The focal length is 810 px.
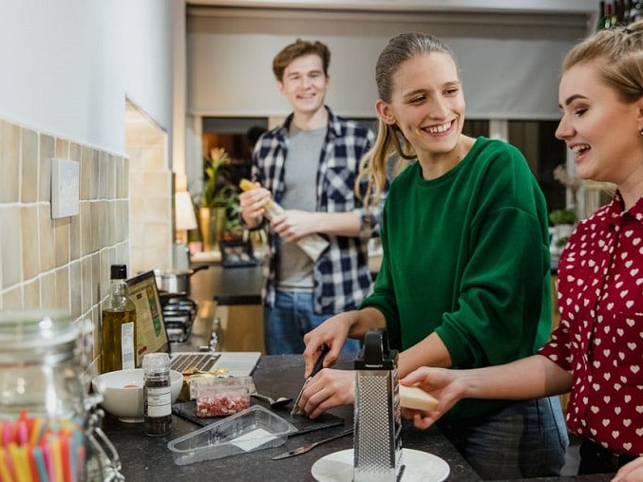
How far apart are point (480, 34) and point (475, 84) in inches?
13.4

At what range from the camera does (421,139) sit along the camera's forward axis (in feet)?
5.75

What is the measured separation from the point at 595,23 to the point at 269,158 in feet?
10.8

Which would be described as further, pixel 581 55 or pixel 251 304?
pixel 251 304

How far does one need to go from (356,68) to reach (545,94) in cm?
135

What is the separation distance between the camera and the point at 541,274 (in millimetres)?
1642

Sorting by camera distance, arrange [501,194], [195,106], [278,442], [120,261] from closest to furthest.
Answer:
[278,442] < [501,194] < [120,261] < [195,106]

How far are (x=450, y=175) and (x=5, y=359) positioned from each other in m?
1.17

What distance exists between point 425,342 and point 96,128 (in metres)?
0.85

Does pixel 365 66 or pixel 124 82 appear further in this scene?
pixel 365 66

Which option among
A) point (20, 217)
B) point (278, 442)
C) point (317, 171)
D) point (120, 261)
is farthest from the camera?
point (317, 171)

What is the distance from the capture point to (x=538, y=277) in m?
1.63

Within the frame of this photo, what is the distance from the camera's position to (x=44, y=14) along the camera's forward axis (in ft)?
4.33

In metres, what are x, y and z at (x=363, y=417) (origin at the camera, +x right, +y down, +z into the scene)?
(0.06, 0.25, 1.15)

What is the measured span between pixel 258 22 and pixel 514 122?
1.95 m

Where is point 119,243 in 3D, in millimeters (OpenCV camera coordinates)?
(-496, 6, 1985)

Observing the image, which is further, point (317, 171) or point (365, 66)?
point (365, 66)

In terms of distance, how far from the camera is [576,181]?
551 cm

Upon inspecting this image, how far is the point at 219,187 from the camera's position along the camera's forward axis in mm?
5380

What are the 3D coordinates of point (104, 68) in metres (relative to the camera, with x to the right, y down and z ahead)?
(-0.52, -0.41, 1.93)

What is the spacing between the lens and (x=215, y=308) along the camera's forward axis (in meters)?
3.19

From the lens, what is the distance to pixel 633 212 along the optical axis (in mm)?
1382

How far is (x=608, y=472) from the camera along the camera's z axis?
4.43ft
